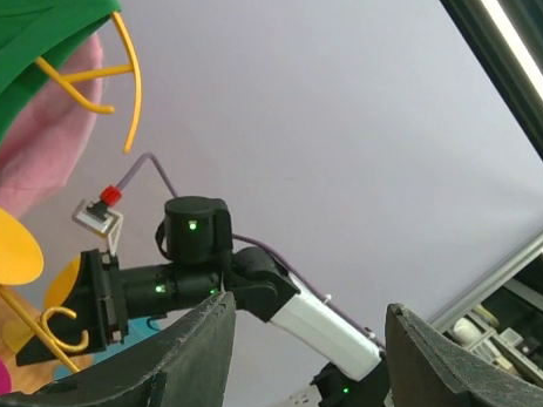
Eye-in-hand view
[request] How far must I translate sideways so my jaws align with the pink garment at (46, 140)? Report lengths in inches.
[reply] About 9.4 in to the left, I think.
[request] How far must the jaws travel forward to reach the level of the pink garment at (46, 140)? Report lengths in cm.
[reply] About 24.5 cm along the axis.
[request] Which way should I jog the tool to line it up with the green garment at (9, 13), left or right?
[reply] The green garment at (9, 13)? left.
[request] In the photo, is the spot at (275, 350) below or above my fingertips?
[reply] In the photo, the spot at (275, 350) is below the fingertips.
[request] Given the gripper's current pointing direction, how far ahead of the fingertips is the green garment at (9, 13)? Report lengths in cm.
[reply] 26.8 cm along the approach axis.
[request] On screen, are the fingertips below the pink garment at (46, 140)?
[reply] Yes.
